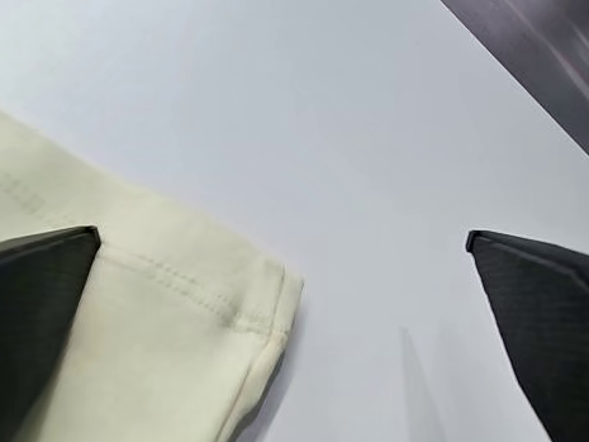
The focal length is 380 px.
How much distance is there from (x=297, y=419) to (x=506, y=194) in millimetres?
162

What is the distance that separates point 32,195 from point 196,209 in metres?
0.04

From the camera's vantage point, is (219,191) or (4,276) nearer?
(4,276)

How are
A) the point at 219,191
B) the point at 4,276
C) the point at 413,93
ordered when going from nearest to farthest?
the point at 4,276 → the point at 219,191 → the point at 413,93

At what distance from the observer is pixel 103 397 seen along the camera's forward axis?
0.08 meters

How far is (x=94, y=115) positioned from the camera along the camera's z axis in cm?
10.6

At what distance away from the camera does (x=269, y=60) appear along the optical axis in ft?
0.49

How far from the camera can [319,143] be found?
0.477 feet

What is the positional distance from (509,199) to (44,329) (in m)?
0.21

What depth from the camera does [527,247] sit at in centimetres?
7.8

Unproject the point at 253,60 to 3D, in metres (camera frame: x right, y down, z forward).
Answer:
(-0.016, -0.062, 0.146)

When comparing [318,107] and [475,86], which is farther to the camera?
[475,86]

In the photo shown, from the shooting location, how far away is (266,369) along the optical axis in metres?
0.09

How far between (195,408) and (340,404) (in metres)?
0.04

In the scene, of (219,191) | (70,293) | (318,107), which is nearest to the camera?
(70,293)

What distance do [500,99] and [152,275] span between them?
0.779ft

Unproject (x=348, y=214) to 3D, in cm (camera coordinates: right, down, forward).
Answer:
(2.0, -0.2, 13.9)

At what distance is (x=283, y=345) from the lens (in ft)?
0.32

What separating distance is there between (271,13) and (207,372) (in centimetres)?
14.4

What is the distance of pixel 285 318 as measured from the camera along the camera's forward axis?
104 mm

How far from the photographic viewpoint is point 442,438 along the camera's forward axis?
0.404ft

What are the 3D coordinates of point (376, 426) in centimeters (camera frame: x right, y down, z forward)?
(2.4, 5.9, 11.3)
